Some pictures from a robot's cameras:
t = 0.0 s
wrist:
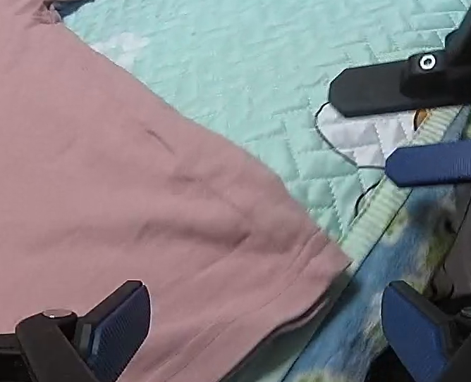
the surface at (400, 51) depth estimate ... 299 millimetres
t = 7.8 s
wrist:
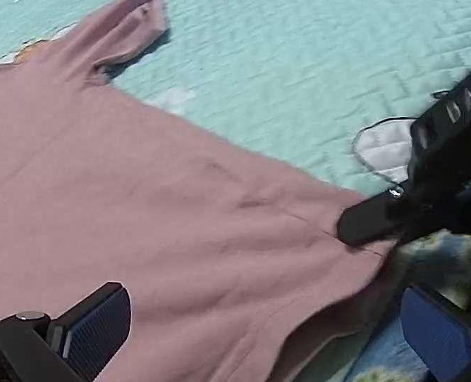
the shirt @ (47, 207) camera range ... 363 millimetres
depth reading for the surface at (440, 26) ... 351 millimetres
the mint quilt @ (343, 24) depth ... 402 millimetres
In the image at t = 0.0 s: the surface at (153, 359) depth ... 204 millimetres
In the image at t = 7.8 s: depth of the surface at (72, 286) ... 296 millimetres
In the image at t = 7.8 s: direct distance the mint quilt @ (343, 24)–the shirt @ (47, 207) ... 269 millimetres
